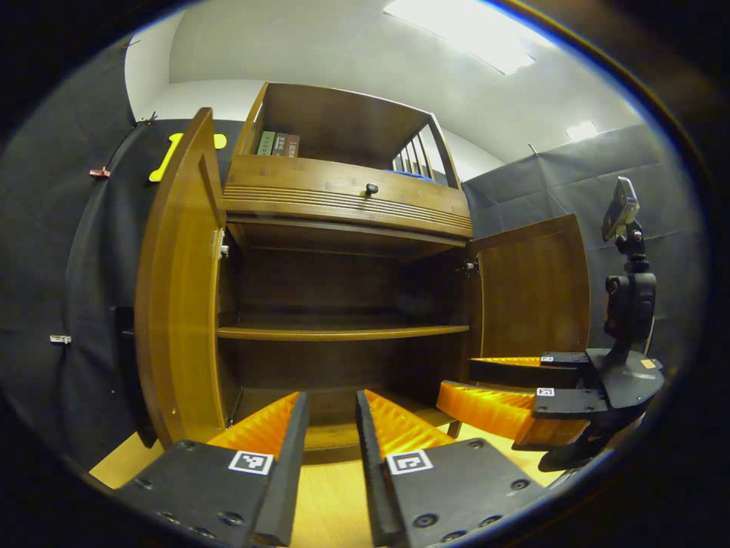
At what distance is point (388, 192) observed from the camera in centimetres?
46.2

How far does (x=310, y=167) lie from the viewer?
417 mm

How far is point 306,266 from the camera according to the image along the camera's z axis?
69.6 cm

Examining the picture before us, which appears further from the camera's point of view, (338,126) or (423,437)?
(338,126)

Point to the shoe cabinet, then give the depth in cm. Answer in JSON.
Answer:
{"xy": [340, 205], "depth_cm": 41.8}

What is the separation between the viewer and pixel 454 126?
189.5cm

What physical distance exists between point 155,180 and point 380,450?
1.055 meters

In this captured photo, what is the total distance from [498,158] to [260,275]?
117.00 inches

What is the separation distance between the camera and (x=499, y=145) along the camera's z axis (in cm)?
205.3

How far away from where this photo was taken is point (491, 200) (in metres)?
1.256

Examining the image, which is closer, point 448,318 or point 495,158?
point 448,318

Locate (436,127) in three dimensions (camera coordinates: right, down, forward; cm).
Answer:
(26.0, -54.7, 65.0)

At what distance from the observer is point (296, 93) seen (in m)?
0.551

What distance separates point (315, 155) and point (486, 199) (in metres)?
1.025

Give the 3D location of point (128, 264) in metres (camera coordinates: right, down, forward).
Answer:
(-0.772, -0.040, 0.516)

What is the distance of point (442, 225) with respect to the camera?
0.489 m

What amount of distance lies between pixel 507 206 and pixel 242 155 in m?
1.319

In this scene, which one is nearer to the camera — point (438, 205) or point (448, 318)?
point (438, 205)
